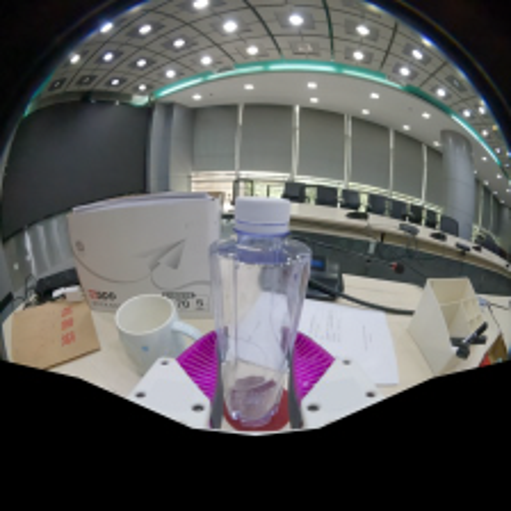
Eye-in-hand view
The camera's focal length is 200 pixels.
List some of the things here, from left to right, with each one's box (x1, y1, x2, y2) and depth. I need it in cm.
white cardboard box: [68, 192, 221, 317]; 27.4 cm
white mug: [114, 294, 203, 374]; 25.5 cm
black office chair: [281, 182, 306, 203]; 428.3 cm
white paper sheet: [299, 299, 399, 386]; 31.1 cm
black office chair: [315, 185, 338, 208]; 429.1 cm
black office chair: [340, 189, 360, 210]; 429.1 cm
black office chair: [367, 194, 388, 214]; 408.3 cm
black office chair: [390, 201, 408, 219]; 403.0 cm
black electronic device: [399, 224, 420, 237]; 131.7 cm
black office chair: [408, 205, 424, 224]; 407.1 cm

